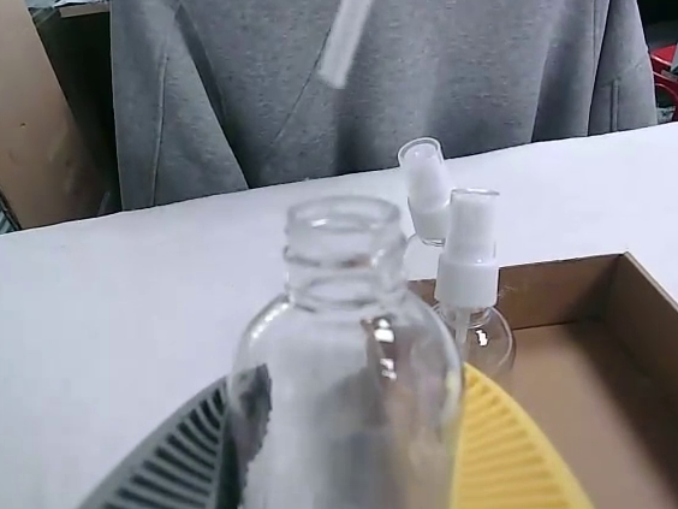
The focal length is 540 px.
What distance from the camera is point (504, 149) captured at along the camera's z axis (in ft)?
1.718

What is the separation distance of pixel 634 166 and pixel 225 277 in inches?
14.59

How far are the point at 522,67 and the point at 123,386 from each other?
0.440 metres

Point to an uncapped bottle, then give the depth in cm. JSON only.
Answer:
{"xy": [343, 357], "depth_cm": 11.9}

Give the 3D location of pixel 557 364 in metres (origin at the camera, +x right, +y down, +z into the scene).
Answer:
(0.130, 0.065, 0.325)

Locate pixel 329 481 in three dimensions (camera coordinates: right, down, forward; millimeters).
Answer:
(-2, 49, 117)

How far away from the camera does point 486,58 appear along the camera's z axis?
510 mm

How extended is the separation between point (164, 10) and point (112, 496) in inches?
17.56

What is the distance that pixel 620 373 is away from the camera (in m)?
0.315

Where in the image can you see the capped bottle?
[470,273]

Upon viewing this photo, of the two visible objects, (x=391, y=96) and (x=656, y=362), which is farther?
(x=391, y=96)

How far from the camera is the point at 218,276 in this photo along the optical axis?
40.4 cm

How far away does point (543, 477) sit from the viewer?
10.7 centimetres

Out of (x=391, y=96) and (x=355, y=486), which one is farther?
(x=391, y=96)

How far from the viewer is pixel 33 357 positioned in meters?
0.365

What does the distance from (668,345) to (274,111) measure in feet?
1.215

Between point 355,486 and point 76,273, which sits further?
point 76,273

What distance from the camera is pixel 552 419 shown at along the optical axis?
29.4 centimetres

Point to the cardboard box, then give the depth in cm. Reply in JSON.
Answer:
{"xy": [658, 321], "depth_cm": 29.9}

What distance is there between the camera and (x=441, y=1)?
0.469m
